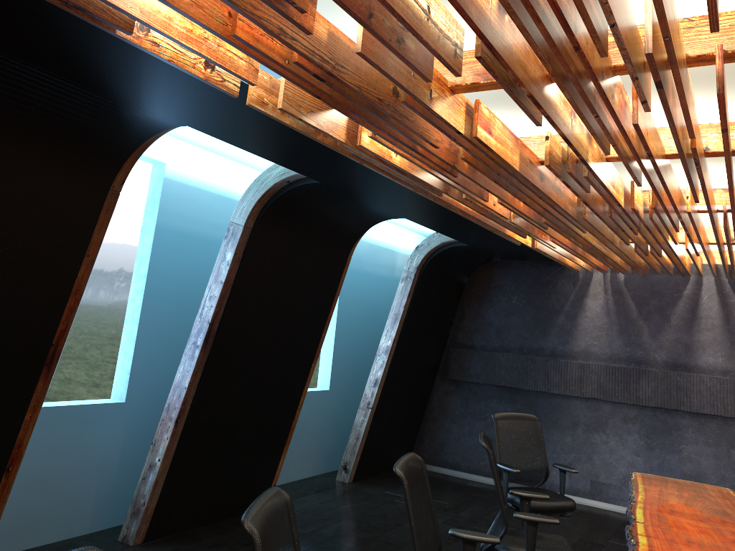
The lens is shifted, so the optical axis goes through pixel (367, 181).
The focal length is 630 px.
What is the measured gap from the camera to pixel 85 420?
5321mm

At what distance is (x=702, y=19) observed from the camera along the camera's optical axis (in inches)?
100

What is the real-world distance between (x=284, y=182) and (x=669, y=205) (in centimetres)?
299

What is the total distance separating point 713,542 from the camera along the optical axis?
3925 millimetres

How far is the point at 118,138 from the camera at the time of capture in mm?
4008

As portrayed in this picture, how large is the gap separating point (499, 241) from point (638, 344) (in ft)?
8.18

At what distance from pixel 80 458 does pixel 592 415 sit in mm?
6088

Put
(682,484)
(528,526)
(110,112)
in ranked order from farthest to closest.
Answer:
(682,484)
(528,526)
(110,112)

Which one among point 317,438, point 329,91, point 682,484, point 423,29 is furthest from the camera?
point 317,438

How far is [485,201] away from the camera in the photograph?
469cm

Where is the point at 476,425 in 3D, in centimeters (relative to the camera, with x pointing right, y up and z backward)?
(153, -344, -887)

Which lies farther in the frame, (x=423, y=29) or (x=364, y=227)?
(x=364, y=227)

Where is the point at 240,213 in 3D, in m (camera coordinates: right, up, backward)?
(-1.09, -0.28, -5.40)

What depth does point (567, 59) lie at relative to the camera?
229 centimetres

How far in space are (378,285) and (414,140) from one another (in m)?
6.52

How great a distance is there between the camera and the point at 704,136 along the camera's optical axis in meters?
3.70

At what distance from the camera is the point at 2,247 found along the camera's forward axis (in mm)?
3709

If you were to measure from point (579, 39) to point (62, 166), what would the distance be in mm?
3157

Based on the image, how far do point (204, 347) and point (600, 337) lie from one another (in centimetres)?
543

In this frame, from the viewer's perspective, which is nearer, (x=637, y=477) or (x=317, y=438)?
(x=637, y=477)

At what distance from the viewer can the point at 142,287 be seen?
5.91m

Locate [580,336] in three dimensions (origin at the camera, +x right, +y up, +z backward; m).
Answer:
(2.86, -2.09, -8.45)

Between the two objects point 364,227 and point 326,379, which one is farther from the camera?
point 326,379
